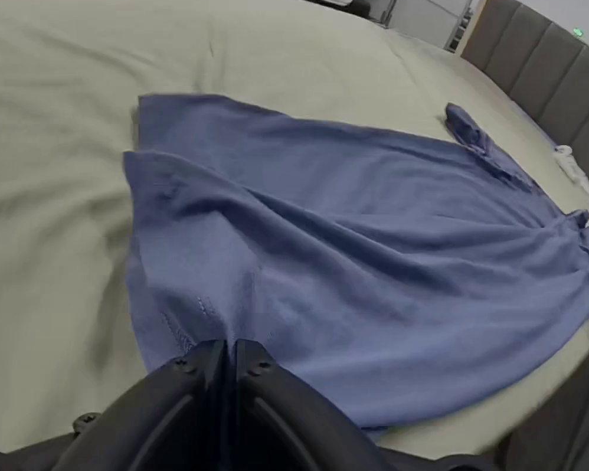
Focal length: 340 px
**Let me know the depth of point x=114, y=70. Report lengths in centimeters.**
From the viewpoint of this photo, point x=114, y=70 is 31.0 centimeters away.

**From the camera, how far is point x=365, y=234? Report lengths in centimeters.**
The distance from the camera to point x=365, y=234 is 25.8 centimeters.

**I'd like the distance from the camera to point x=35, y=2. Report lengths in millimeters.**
From where the picture was taken, point x=35, y=2 is about 384 millimeters away.

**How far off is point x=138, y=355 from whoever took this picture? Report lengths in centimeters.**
The camera sees point x=138, y=355 at a depth of 15.9 centimeters.

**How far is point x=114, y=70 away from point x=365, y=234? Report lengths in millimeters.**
The actual distance between point x=114, y=70 and point x=365, y=234 is close to 322 millimeters.

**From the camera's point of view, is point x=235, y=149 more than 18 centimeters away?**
yes

